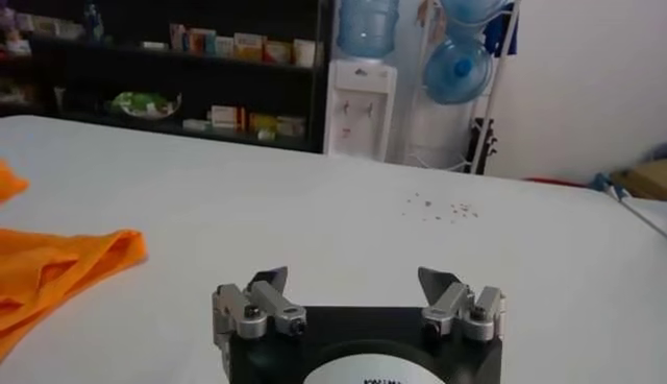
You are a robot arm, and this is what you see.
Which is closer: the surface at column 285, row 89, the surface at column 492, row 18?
surface at column 492, row 18
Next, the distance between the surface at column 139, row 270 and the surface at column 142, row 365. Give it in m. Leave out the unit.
0.114
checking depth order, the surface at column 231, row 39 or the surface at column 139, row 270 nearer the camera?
surface at column 139, row 270
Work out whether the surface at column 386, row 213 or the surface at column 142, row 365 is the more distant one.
surface at column 386, row 213
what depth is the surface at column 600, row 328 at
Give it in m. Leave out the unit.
0.317
